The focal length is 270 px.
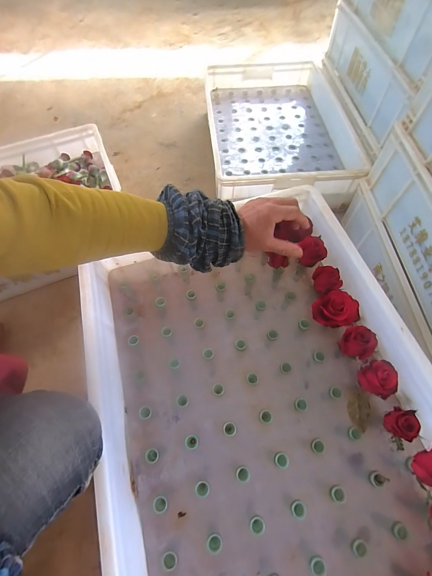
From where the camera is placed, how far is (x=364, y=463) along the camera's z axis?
1.388 feet

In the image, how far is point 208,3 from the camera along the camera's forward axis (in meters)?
1.654

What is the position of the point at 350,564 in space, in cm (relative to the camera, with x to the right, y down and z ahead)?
(18.8, 38.8, 37.5)

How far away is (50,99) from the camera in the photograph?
1150 mm

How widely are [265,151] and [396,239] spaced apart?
0.512 meters

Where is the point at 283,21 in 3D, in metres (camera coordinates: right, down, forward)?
(0.385, -1.520, 1.525)

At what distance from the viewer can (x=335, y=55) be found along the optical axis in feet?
3.362

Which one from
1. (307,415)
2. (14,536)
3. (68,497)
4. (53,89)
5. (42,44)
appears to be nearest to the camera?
(14,536)

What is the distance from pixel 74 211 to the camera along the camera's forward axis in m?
0.270

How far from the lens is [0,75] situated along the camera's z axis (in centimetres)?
132.2

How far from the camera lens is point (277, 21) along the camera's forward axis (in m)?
1.527

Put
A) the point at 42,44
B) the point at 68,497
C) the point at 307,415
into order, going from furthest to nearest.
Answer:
the point at 42,44
the point at 307,415
the point at 68,497

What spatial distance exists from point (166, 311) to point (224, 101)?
954 millimetres

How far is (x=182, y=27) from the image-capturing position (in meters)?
1.534

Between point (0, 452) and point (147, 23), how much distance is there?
207.5 centimetres

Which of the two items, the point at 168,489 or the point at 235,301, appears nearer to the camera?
the point at 168,489

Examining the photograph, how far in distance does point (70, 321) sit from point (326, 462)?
2.140ft

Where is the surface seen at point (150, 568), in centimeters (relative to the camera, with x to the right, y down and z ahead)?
(-7.9, 34.0, 32.4)

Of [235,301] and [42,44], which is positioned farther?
[42,44]

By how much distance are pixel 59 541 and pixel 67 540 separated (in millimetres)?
14

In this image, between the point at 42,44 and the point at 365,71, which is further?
the point at 42,44

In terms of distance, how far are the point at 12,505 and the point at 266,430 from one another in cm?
35.6

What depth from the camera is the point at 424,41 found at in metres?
0.633
